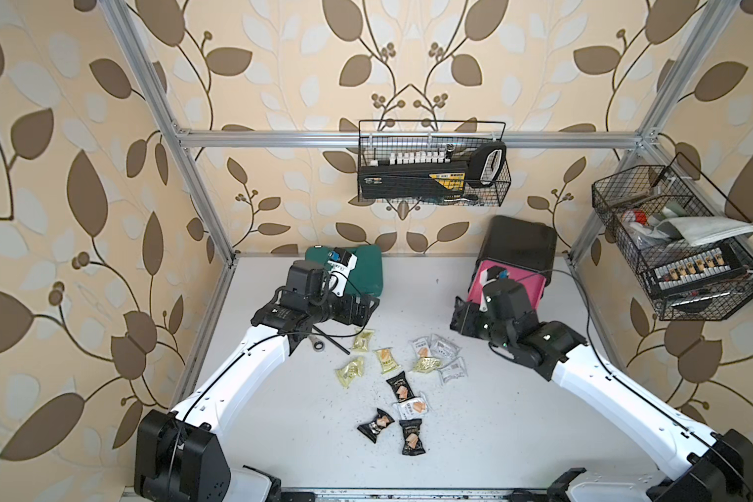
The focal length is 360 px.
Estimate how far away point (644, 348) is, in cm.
96.0
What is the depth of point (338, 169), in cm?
101.8
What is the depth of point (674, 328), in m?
0.878
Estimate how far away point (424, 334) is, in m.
1.030
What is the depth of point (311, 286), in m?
0.633
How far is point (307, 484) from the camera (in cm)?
79.9
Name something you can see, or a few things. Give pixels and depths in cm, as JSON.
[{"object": "white cookie packet barcode", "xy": [457, 368], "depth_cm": 95.0}, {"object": "white cookie packet orange print", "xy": [421, 345], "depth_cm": 99.3}, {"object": "white cookie packet", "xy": [440, 348], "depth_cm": 98.2}, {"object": "black tool box in basket", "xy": [402, 175], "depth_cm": 83.4}, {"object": "white cookie packet", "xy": [413, 407], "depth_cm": 88.2}]
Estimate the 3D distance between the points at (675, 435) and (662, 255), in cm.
43.7
